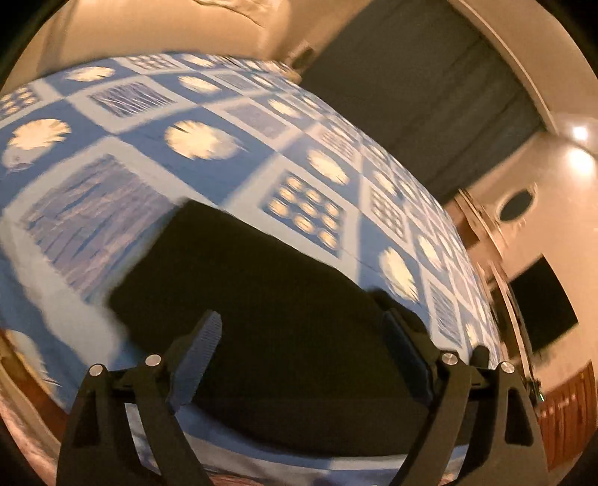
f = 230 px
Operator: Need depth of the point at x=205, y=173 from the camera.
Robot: 11.8 inches.
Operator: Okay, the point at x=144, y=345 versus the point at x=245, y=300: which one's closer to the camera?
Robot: The point at x=144, y=345.
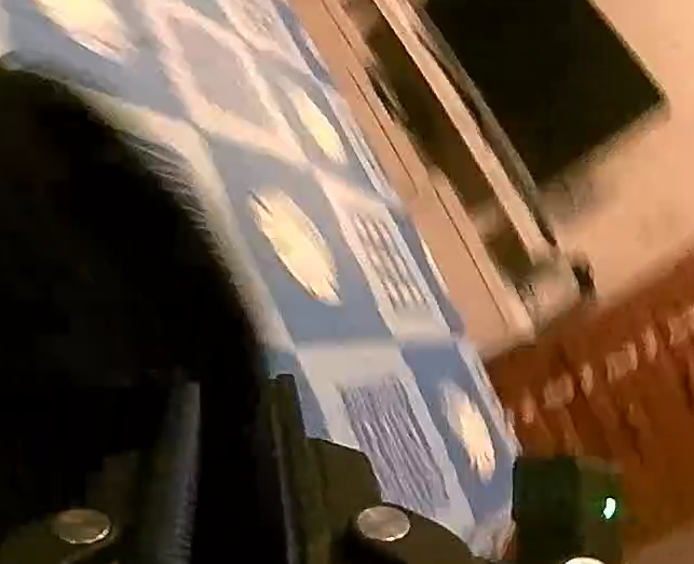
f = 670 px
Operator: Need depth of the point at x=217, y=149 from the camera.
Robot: 26.8 inches.
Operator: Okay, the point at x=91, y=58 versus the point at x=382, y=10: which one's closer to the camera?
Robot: The point at x=91, y=58.
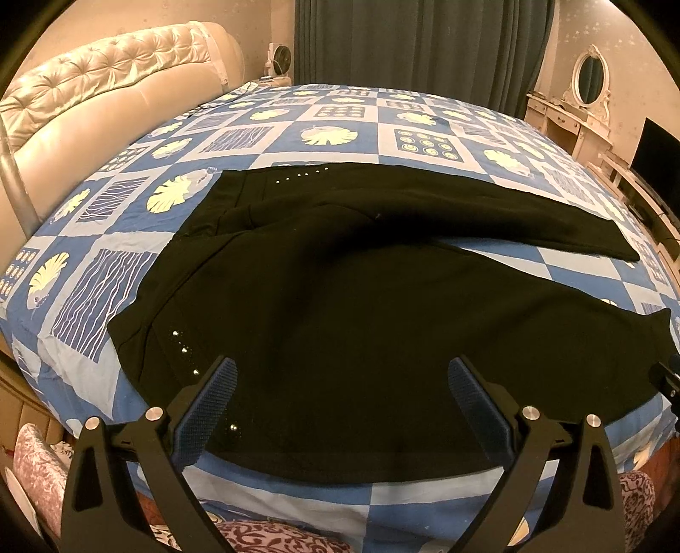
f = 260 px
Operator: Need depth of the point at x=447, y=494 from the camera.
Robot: 4.8 inches.
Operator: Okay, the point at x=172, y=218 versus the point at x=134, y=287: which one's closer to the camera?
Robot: The point at x=134, y=287.
